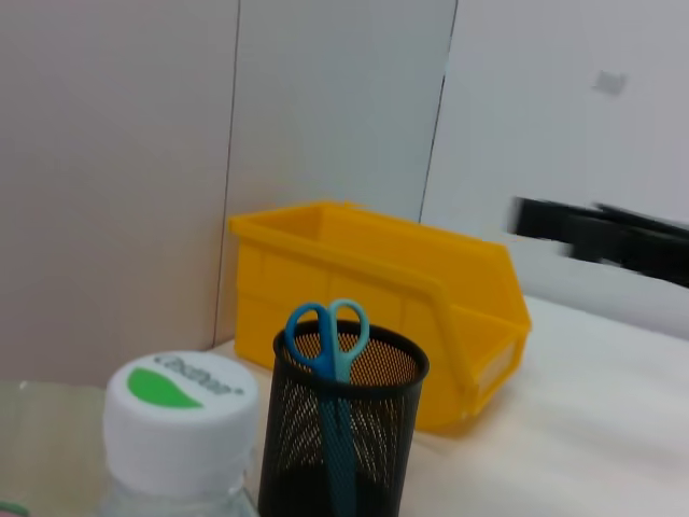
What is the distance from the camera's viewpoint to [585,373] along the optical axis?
0.61 m

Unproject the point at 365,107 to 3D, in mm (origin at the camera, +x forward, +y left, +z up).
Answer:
(684, -29, 161)

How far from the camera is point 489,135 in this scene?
2.703ft

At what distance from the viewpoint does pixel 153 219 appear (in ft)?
1.53

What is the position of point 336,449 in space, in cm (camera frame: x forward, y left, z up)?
(32.1, 0.1, -9.2)

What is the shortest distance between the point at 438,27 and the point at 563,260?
31.9 cm

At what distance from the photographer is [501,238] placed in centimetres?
84.2

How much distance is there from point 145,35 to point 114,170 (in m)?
0.09

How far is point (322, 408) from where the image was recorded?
0.32 metres

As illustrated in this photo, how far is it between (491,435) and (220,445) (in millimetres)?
389

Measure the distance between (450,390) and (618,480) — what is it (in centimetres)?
12.9

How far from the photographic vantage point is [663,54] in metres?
0.72

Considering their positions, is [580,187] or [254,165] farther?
[580,187]

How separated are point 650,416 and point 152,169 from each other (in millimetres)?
440

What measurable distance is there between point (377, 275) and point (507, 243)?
0.44 metres

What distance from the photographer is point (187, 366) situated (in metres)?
0.14

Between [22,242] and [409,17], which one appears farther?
[409,17]

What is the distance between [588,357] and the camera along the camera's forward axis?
0.65 metres

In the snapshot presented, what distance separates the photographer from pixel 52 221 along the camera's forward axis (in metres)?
0.40

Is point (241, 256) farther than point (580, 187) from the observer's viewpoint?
No

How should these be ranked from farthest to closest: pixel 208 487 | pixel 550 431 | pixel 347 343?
pixel 550 431 → pixel 347 343 → pixel 208 487

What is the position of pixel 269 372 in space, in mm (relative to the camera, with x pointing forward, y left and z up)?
(526, 54, -89)

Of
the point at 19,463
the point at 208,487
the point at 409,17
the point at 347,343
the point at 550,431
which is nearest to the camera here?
the point at 208,487
